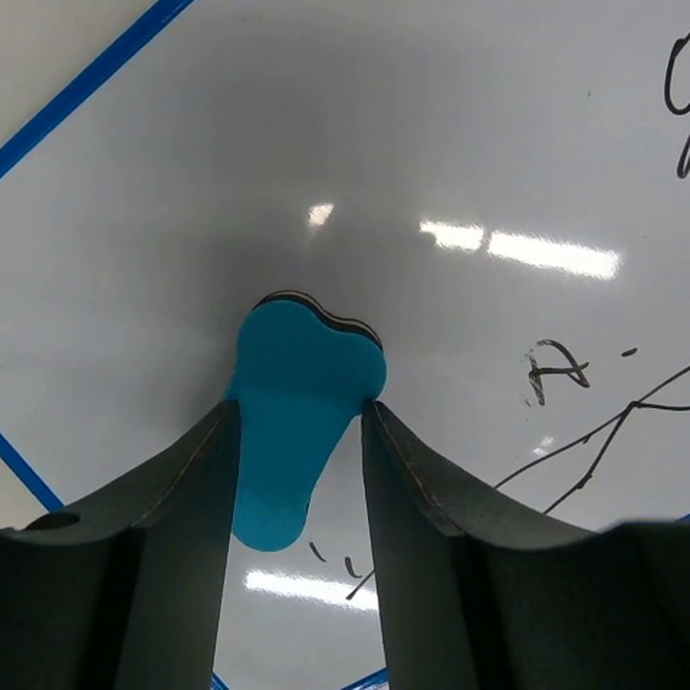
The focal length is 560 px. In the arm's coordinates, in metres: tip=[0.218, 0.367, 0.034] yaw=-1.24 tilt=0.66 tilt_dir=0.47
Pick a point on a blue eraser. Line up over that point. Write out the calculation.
Blue eraser: at (295, 404)
Where the gripper would land: (298, 418)
Gap right in the picture ≈ 0.000 m
Gap up in the picture ≈ 0.005 m
Picture right, in the arm's axes = (cos(yaw), sin(yaw)) = (cos(-1.24), sin(-1.24)) = (0.325, -0.946)
Picture up, in the arm's axes = (-sin(yaw), cos(yaw)) = (0.946, 0.325)
Move = gap right × picture right + gap up × picture up = 0.000 × (0.325, -0.946) + 0.005 × (0.946, 0.325) = (0.005, 0.002) m
Target = tip + move = (0.218, 0.367) + (0.005, 0.002) = (0.223, 0.369) m
Length of the move = √(0.005² + 0.002²) = 0.005 m
Lined up to begin with (within 0.02 m)? 0.005 < 0.02, so yes
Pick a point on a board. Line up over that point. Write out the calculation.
Board: at (131, 216)
Where the gripper would land: (298, 418)
Gap right in the picture ≈ -0.051 m
Gap up in the picture ≈ 0.054 m
Picture right, in the arm's axes = (cos(yaw), sin(yaw)) = (cos(-1.24), sin(-1.24)) = (0.325, -0.946)
Picture up, in the arm's axes = (-sin(yaw), cos(yaw)) = (0.946, 0.325)
Move = gap right × picture right + gap up × picture up = -0.051 × (0.325, -0.946) + 0.054 × (0.946, 0.325) = (0.035, 0.066) m
Target = tip + move = (0.218, 0.367) + (0.035, 0.066) = (0.253, 0.433) m
Length of the move = √(0.035² + 0.066²) = 0.075 m
Lined up to begin with (within 0.02 m)? 0.075 ≥ 0.02, so no
